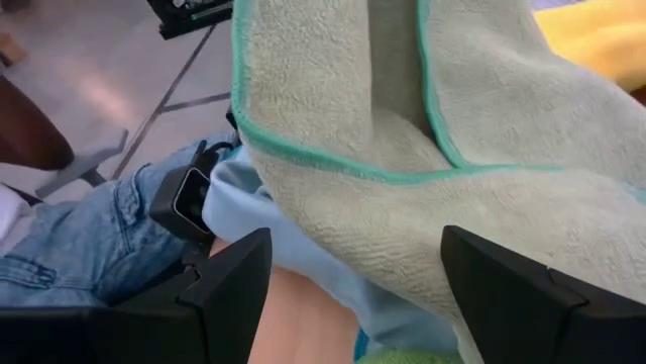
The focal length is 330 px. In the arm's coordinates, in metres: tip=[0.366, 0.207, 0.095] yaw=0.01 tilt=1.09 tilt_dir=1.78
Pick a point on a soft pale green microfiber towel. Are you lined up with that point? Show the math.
Soft pale green microfiber towel: at (535, 94)
Spot straight below the gripper: (359, 245)
Error right in the image ≈ 0.084 m
Error up in the image ≈ 0.071 m
Image right, in the arm's axes = (cos(yaw), sin(yaw)) = (cos(0.01), sin(0.01)) = (1.000, 0.010)
Image up, in the arm's axes = (-sin(yaw), cos(yaw)) = (-0.010, 1.000)
Move = error right · image right + error up · image up = 0.084 · (1.000, 0.010) + 0.071 · (-0.010, 1.000) = (0.083, 0.072) m
Goal = tip + move = (0.366, 0.207) + (0.083, 0.072) = (0.449, 0.279) m
Length of the move = √(0.083² + 0.072²) = 0.110 m
Lined up (within 0.02 m)? 0.110 ≥ 0.02, so no
